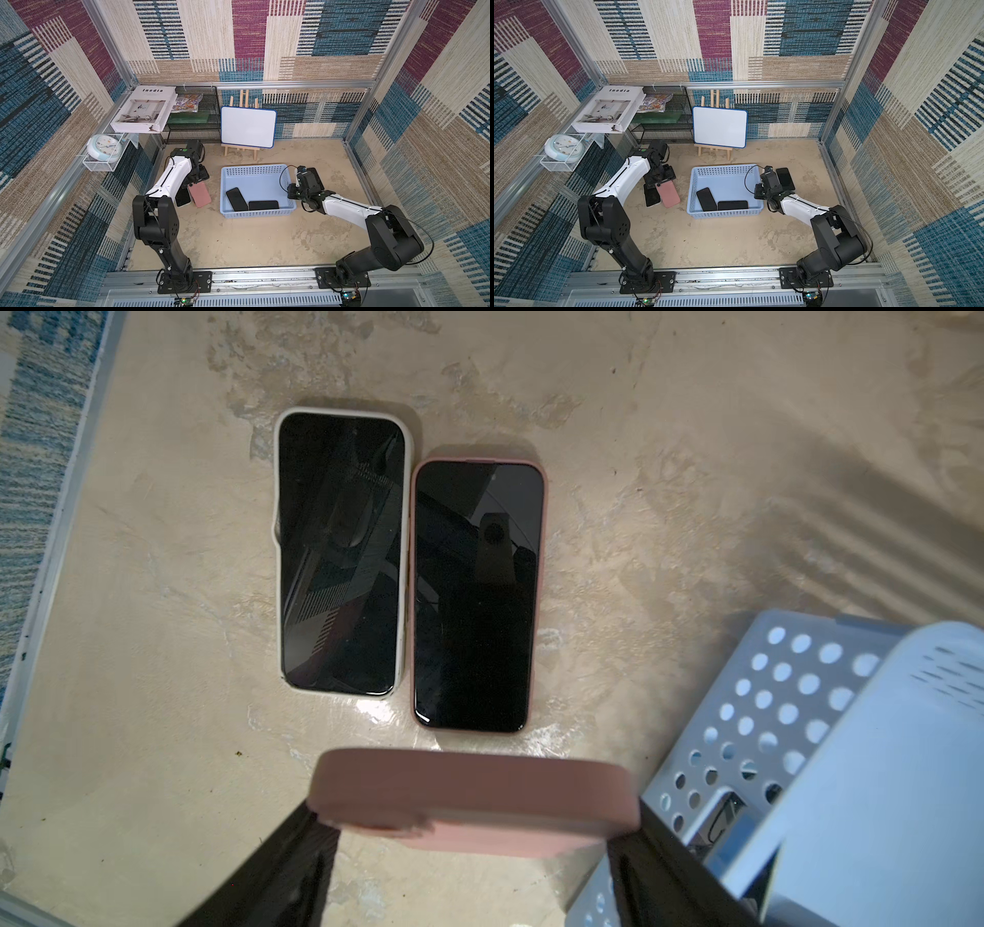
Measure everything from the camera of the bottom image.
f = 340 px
**Question:** For a 10cm opening, is the rose-cased phone at 476,594 narrow enough? (Y/N)
**Answer:** Y.

**Question:** How far does the rose-cased phone at 476,594 extend at its longest?
**Answer:** About 14.4cm.

